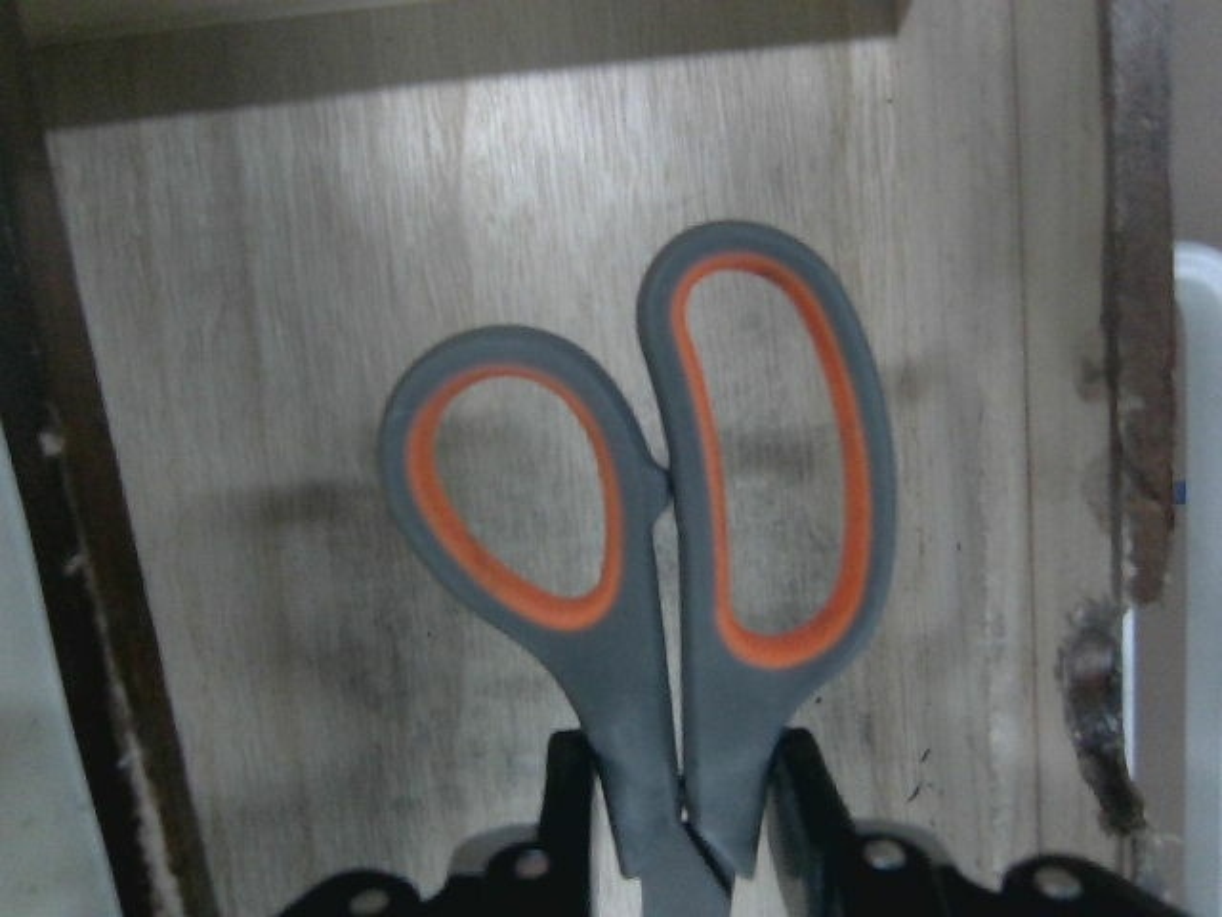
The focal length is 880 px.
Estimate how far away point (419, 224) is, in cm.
20.1
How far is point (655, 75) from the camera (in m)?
0.197
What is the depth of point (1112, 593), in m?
0.151
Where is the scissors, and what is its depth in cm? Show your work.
Location: (684, 830)
Edges: (537, 657), (889, 431)
Size in pixels = √((889 - 537)² + (657 - 431)²) = 418 px
Real size ≈ 6.8 cm
Depth = focal length × real size / size in pixels = 880 × 6.8 / 418 = 14.3 cm
